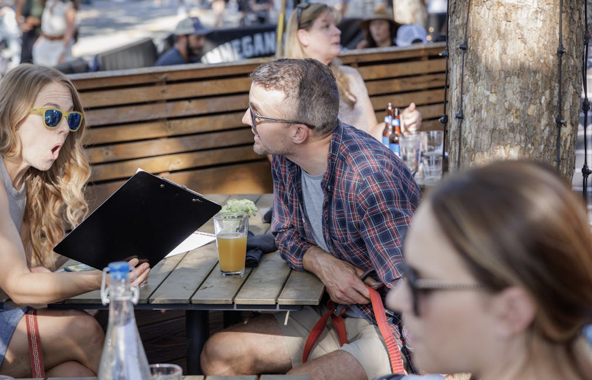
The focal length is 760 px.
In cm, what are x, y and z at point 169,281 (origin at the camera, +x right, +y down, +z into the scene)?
(-46, 33, 277)

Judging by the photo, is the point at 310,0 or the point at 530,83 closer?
the point at 530,83

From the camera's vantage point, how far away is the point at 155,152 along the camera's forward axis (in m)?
5.98

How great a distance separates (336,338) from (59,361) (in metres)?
1.03

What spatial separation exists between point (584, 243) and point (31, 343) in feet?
6.88

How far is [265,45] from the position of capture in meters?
10.3

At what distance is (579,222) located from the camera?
1197mm

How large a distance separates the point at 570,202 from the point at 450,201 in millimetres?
186

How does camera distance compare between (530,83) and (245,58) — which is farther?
(245,58)

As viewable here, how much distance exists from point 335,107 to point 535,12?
819 millimetres

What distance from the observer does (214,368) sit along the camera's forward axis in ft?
9.29

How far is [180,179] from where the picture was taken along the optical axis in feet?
20.2

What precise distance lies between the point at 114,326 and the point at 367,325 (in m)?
1.49

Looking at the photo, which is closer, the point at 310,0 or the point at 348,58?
the point at 348,58

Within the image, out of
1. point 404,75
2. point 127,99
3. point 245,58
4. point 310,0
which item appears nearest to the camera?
point 127,99

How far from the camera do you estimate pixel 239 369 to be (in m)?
2.81

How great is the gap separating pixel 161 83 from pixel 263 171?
121cm

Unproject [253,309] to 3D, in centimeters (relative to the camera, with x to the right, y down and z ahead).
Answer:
(-14, 40, 256)

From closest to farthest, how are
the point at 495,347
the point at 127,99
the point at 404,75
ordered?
the point at 495,347
the point at 127,99
the point at 404,75

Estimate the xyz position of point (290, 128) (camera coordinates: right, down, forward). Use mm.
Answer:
(-20, -229, 2802)

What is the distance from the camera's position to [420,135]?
13.7 ft

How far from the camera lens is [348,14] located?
23.3 meters

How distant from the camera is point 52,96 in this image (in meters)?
2.93
